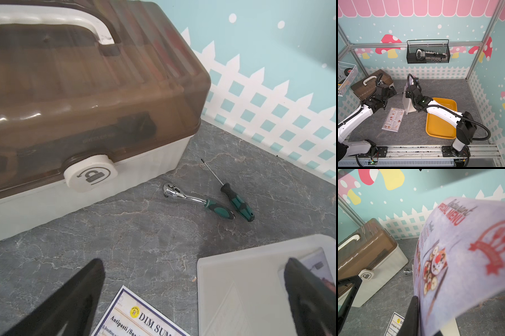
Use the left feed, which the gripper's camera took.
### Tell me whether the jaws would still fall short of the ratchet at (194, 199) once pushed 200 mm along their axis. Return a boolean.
true

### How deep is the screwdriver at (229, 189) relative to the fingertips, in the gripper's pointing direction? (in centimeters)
For the fingertips to be even with the screwdriver at (229, 189), the arm must advance 26.9 cm.

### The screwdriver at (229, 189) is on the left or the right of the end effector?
To reach the screwdriver at (229, 189), the hand has to go right.

